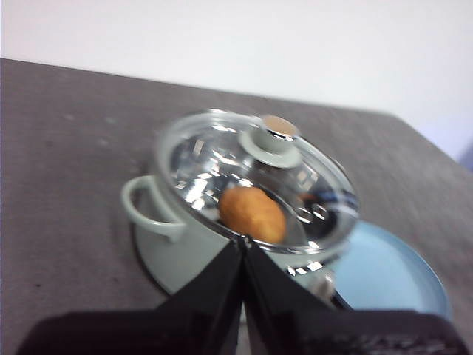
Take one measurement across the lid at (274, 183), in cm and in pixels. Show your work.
Actual span ≈ 23.3 cm
Edge pixels: (157, 146), (357, 210)
Span in pixels = sqrt((357 - 157)^2 + (210 - 146)^2) = 210 px
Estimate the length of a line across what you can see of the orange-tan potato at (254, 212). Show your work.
Actual span ≈ 8.6 cm
Edge pixels: (219, 200), (285, 223)
Span in pixels = sqrt((285 - 219)^2 + (223 - 200)^2) = 70 px
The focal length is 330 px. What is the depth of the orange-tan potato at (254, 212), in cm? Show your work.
Distance from the camera = focal length * actual span / span in pixels = 330 * 8.6 / 70 = 40.5 cm
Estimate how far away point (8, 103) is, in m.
0.561
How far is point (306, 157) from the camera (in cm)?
46.3
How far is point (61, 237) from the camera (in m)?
0.393
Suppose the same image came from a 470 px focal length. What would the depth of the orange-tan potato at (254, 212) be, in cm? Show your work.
Distance from the camera = focal length * actual span / span in pixels = 470 * 8.6 / 70 = 57.7 cm
